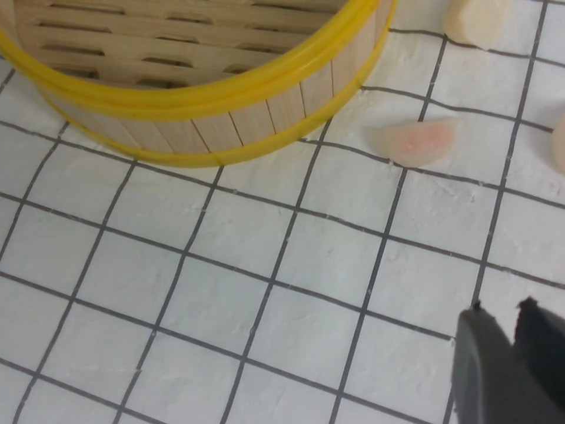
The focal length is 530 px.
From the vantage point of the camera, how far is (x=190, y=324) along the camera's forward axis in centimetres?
26.8

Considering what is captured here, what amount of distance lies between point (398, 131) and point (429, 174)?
28 millimetres

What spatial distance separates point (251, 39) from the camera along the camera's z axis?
0.291 m

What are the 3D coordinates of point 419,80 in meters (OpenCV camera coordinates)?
(0.077, -0.074, 0.300)

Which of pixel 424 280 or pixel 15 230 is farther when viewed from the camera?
pixel 15 230

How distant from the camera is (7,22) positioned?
29.0 cm

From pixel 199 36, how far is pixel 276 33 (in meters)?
0.042

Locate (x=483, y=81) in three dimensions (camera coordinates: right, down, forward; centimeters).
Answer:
(11.1, -7.2, 29.5)

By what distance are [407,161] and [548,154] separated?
7.2 centimetres

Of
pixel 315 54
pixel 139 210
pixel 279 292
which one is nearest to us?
pixel 315 54

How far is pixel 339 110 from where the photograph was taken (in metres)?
0.299

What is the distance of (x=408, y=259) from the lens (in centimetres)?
26.6

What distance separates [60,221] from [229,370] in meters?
0.127

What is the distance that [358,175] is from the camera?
285 mm

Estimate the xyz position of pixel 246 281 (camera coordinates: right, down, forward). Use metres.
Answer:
(-0.018, 0.035, 0.273)

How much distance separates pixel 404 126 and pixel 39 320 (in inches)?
8.48

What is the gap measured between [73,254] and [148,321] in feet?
0.190

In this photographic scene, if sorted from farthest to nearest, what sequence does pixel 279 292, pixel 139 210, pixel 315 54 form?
pixel 139 210
pixel 279 292
pixel 315 54

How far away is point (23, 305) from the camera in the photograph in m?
0.284

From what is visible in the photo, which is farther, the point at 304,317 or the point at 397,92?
the point at 397,92

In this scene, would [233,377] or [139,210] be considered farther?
[139,210]

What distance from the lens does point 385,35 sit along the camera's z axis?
1.017 ft

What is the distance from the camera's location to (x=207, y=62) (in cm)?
28.8
